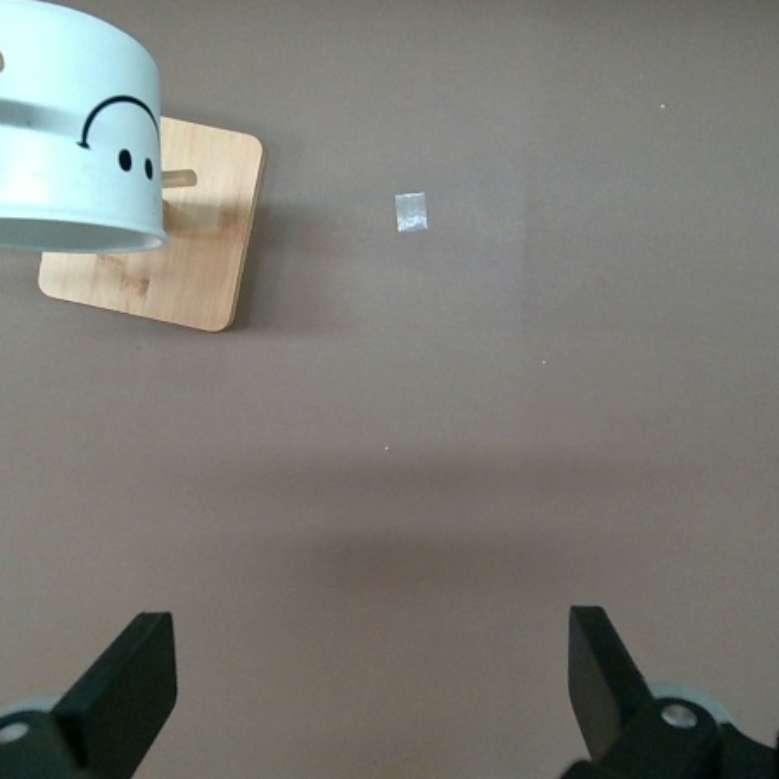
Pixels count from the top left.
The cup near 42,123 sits 9 in from the gripper's fingertips.
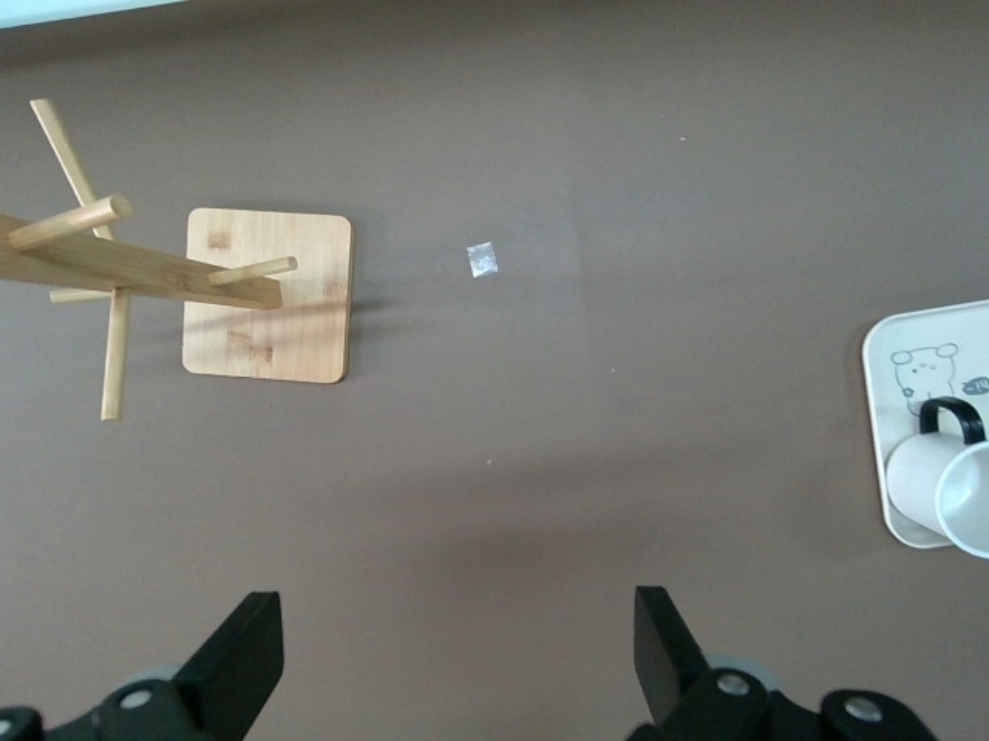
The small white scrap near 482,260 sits 17 in from the gripper's fingertips.
